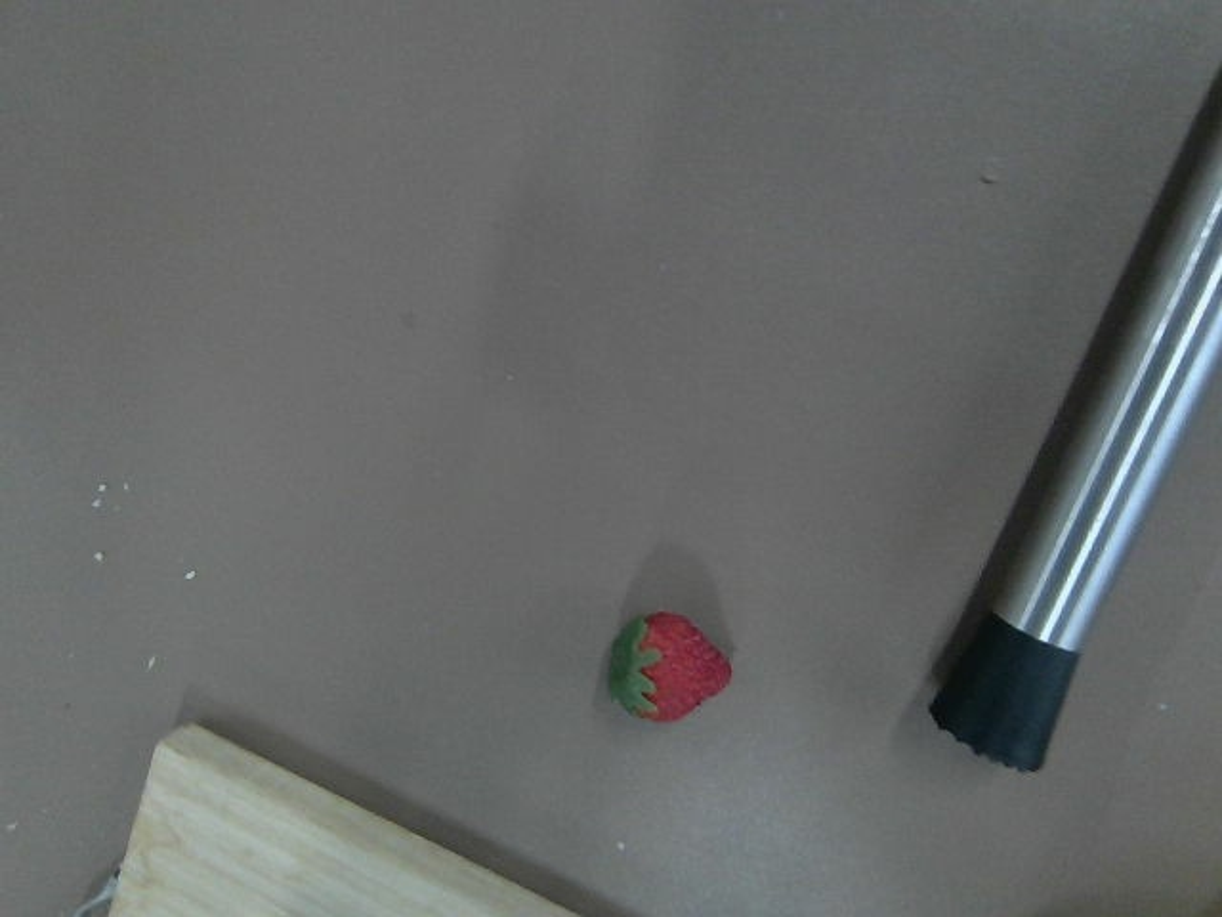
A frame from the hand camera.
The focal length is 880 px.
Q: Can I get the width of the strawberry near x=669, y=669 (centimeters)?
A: 3.1 cm
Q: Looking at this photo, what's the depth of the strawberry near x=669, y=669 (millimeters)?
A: 253 mm
